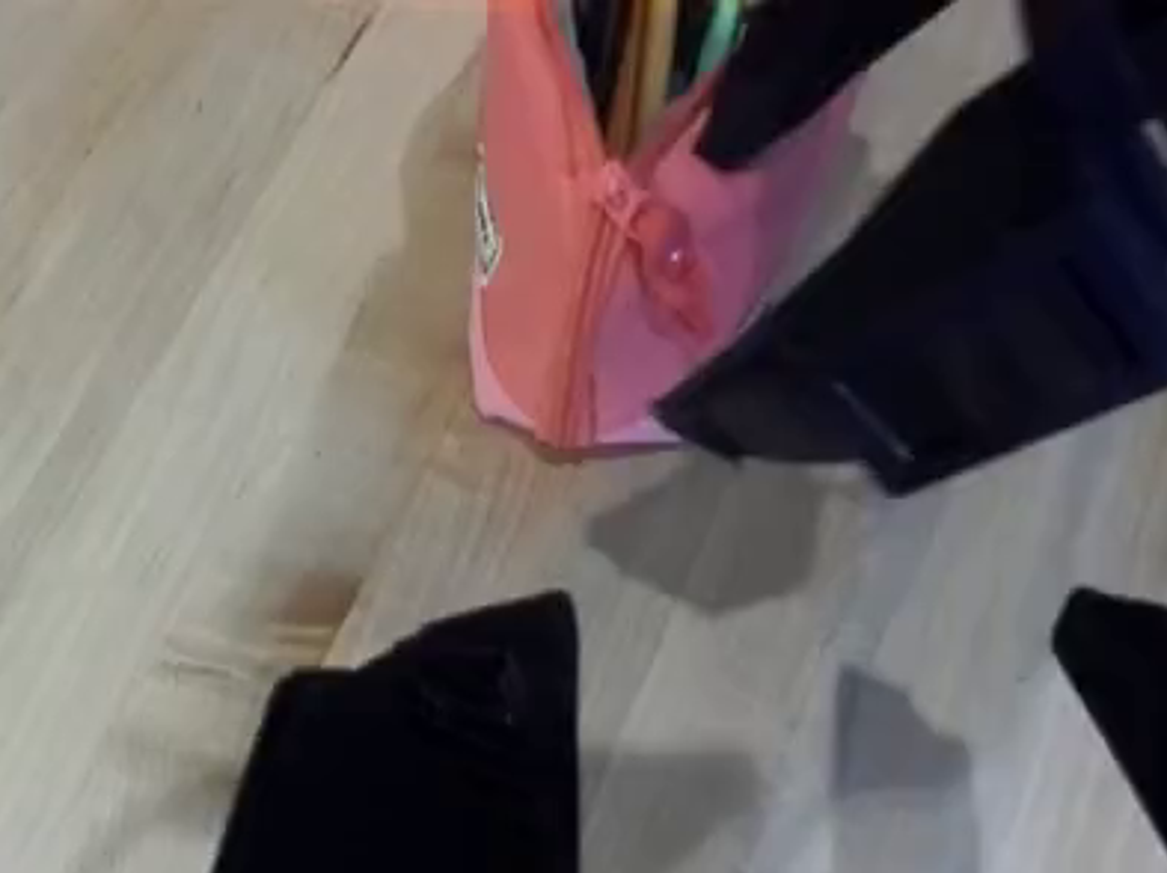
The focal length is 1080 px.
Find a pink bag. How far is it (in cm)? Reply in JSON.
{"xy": [631, 247], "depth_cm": 27.4}
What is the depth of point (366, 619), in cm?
33.1
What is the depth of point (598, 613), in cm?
33.8
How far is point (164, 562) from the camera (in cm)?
33.0
